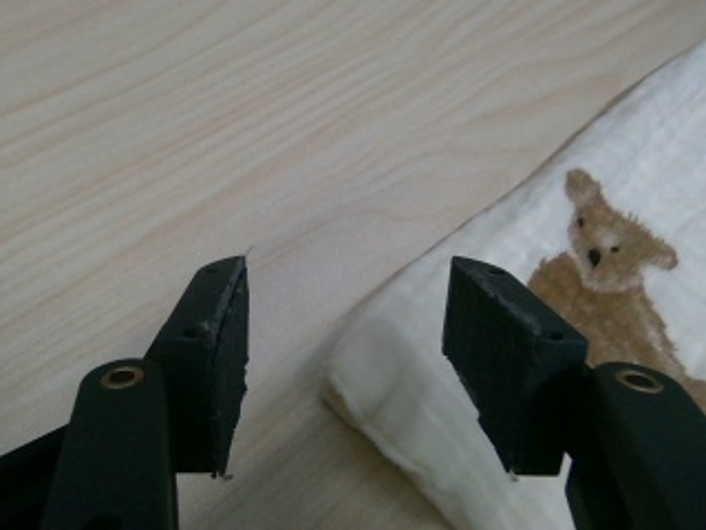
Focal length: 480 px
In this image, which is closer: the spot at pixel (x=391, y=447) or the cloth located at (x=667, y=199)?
The spot at pixel (x=391, y=447) is closest.
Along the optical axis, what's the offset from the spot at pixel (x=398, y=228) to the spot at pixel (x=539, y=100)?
0.032 metres farther.
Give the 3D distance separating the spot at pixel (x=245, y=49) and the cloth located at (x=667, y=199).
I'd say 0.163 metres.
